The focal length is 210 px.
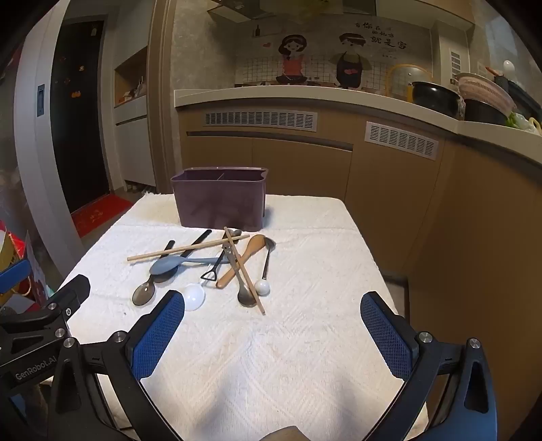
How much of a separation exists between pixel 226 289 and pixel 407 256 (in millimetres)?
875

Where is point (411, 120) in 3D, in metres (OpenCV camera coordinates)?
(0.510, -0.400, 0.559)

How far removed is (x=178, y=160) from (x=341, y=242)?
110.2 cm

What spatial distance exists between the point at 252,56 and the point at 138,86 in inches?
51.52

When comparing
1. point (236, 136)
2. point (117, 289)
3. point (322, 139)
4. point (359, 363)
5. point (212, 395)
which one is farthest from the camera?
point (236, 136)

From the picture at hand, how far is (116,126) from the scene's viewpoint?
60.94 inches

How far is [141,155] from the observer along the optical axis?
155.4cm

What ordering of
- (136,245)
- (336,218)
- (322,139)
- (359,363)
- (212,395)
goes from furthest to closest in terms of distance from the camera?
(322,139)
(336,218)
(136,245)
(359,363)
(212,395)

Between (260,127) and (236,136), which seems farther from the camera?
(236,136)

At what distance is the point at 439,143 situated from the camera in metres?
0.540

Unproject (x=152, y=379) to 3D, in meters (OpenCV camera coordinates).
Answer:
(-0.134, 0.168, 0.162)

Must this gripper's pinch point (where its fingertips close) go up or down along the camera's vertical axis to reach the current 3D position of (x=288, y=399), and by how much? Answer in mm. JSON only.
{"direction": "down", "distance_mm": 136}

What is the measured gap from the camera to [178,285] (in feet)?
0.950

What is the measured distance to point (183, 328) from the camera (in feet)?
0.748

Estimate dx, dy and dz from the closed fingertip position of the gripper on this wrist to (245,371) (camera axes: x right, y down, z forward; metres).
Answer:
(-0.030, 0.117, 0.060)

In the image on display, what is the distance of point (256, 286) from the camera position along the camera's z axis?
0.284 meters

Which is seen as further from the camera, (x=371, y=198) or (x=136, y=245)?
(x=371, y=198)

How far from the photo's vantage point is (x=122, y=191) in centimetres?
192.8

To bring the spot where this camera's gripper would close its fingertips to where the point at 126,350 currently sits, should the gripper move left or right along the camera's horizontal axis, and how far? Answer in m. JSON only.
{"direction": "left", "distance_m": 0.056}

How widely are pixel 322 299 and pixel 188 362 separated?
0.198 metres

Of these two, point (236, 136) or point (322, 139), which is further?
point (236, 136)

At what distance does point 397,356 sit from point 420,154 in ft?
2.674

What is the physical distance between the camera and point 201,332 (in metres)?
0.227

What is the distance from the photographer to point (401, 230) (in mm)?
782

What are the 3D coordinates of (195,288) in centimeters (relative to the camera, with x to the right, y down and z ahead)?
(-11.0, 8.3, 27.7)

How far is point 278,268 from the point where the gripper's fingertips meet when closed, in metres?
0.206

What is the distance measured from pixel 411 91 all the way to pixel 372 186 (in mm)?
628
